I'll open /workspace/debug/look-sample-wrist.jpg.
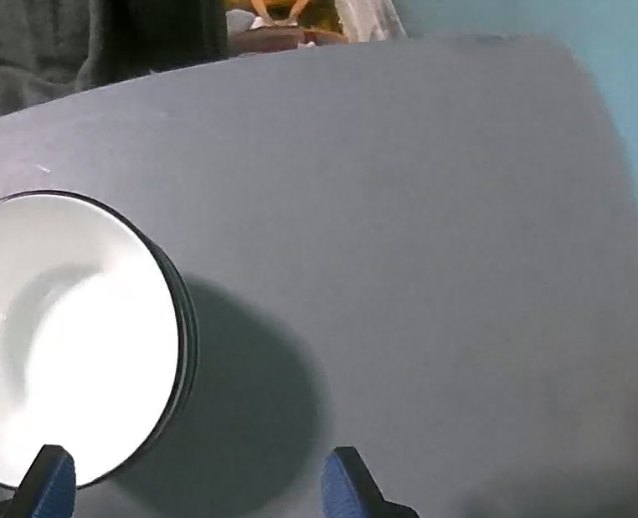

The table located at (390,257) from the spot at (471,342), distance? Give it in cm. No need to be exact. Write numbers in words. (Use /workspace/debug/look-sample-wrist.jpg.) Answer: six centimetres
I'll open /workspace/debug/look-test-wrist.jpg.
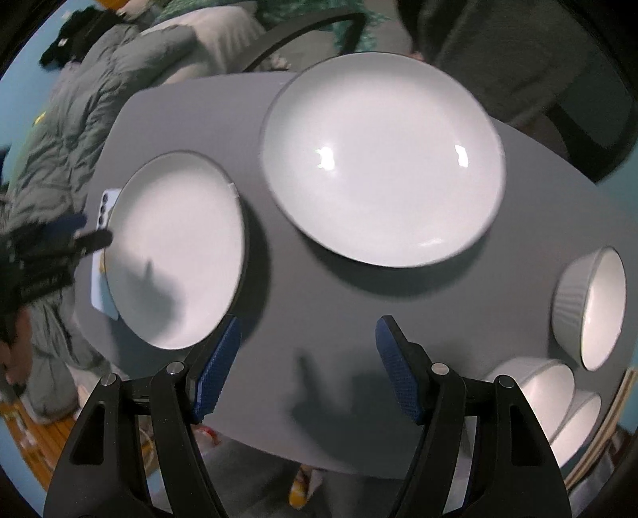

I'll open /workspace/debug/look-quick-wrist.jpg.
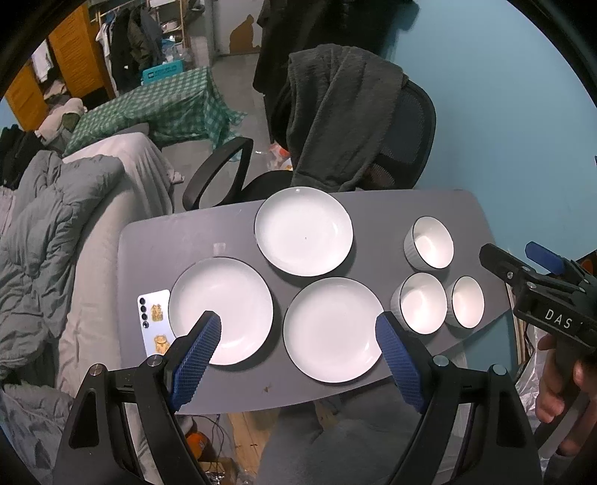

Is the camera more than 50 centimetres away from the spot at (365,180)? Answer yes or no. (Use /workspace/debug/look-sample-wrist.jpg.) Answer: no
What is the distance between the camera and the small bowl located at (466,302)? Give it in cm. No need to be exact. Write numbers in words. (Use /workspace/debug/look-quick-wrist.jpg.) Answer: forty-four centimetres
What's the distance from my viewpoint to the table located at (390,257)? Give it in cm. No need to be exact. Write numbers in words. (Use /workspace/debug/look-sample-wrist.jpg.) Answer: twenty-six centimetres
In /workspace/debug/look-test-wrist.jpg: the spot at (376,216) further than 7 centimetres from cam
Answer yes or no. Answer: yes
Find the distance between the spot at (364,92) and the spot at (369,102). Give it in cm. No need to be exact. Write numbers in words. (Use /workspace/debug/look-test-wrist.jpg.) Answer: one centimetre
